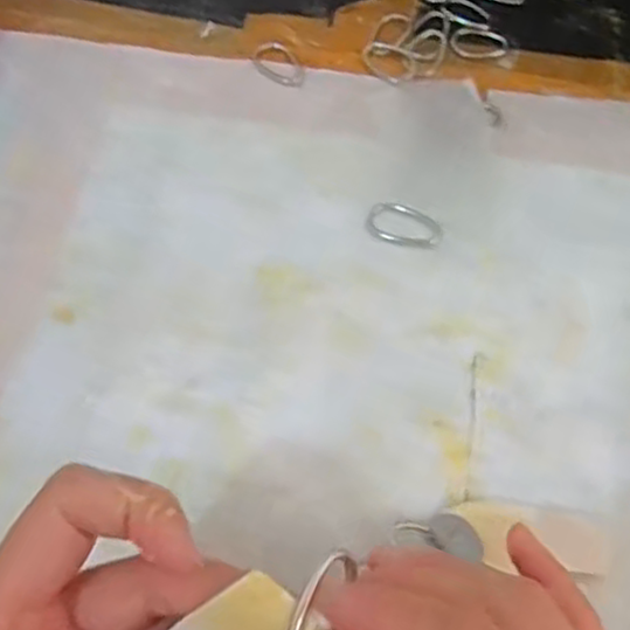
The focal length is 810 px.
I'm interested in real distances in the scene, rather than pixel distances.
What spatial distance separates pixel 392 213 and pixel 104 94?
155 mm

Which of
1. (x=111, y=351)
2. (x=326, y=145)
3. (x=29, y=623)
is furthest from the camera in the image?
(x=326, y=145)

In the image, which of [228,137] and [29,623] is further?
[228,137]

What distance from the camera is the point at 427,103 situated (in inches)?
15.41

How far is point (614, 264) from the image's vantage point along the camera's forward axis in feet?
1.159

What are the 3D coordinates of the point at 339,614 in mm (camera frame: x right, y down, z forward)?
(6, 73, 198)

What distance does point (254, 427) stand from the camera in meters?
0.332

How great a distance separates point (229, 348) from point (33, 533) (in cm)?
14.9

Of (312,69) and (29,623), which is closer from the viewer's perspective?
(29,623)

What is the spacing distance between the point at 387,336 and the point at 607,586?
13.2 cm

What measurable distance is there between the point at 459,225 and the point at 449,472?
113 millimetres

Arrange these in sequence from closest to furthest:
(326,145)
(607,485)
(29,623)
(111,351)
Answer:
(29,623) < (607,485) < (111,351) < (326,145)

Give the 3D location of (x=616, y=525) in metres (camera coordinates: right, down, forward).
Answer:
(0.118, 0.082, 0.307)

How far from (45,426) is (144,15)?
0.744ft

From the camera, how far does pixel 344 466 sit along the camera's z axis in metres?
0.324

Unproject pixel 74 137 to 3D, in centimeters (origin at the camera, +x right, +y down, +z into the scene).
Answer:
(-11.2, -8.3, 39.3)

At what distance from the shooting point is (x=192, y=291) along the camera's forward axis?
1.167 ft

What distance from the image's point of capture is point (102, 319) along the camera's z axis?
0.353m

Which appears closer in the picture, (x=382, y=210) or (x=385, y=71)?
(x=382, y=210)

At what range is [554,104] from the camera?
0.394 meters

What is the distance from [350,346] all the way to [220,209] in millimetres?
88

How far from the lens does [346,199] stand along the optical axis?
14.56 inches

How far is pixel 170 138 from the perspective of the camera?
392 mm
